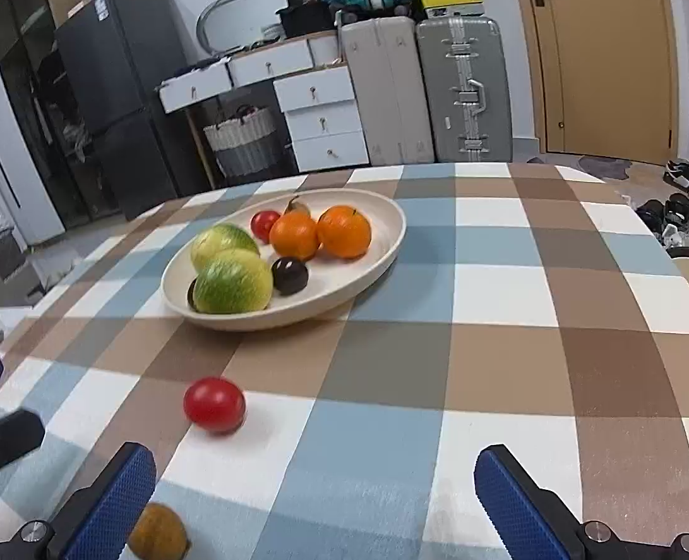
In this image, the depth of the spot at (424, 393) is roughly 7.2in.
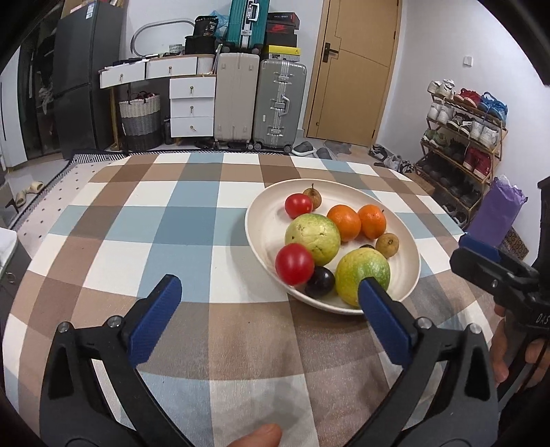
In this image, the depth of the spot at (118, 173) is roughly 11.7in.
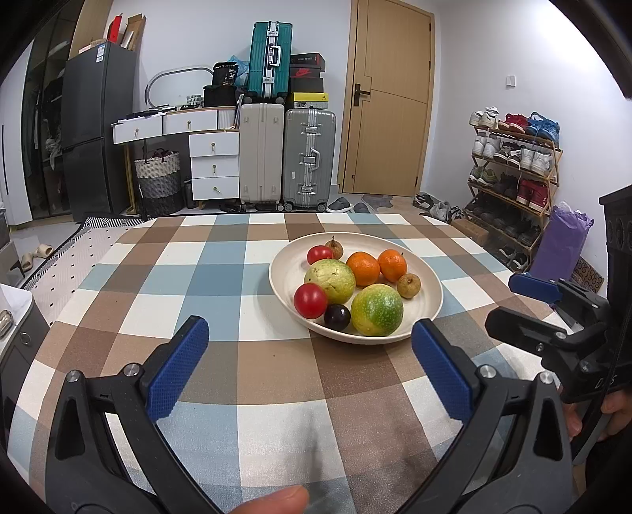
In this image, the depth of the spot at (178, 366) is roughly 2.9in.
